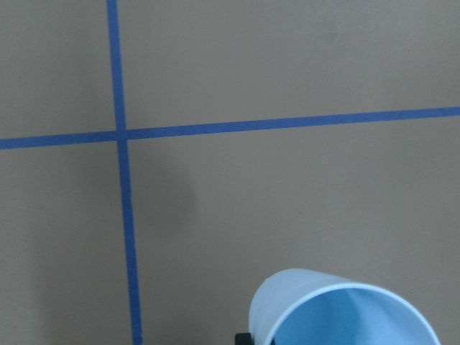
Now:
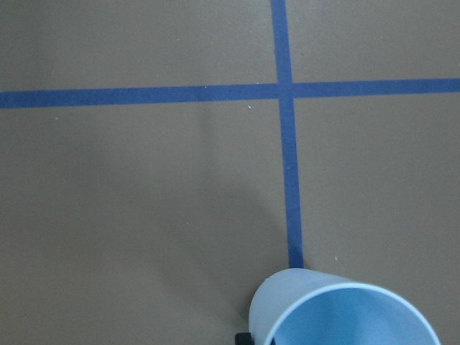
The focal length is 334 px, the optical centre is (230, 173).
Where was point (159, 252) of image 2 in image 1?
[427, 203]
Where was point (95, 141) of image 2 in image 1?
[392, 140]
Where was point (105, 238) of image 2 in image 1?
[399, 195]
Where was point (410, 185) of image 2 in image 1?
out of view
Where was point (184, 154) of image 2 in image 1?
[438, 146]
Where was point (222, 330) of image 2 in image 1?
out of view
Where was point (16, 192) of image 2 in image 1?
[353, 170]
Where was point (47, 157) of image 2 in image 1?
[368, 150]
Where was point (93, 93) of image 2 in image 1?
[391, 114]
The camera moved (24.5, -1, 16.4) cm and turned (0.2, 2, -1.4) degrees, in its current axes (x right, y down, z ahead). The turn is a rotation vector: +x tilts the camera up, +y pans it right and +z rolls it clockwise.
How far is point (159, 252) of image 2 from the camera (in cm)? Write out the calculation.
In image 1: (427, 203)
Lens distortion: small
Without the rotation = (427, 203) rotated by (-0.2, -2, 1.4) degrees = (411, 208)
Parallax in x = 411 − 159 = 252 px
Pixels from centre = 411 − 230 = 181 px
Depth = (focal length × move right − pixels from centre × move ahead) ÷ parallax = (334 × 24.5 − 181 × 16.4) ÷ 252 = (8183 − 2968.4) ÷ 252 = 5214.6 ÷ 252 = 20.7 cm
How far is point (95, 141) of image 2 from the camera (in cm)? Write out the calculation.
In image 1: (392, 140)
Lens distortion: small
Without the rotation = (392, 140) rotated by (-0.2, -2, 1.4) degrees = (379, 145)
Parallax in x = 379 − 95 = 284 px
Pixels from centre = 379 − 230 = 149 px
Depth = (focal length × move right − pixels from centre × move ahead) ÷ parallax = (334 × 24.5 − 149 × 16.4) ÷ 284 = (8183 − 2443.6) ÷ 284 = 5739.4 ÷ 284 = 20.2 cm
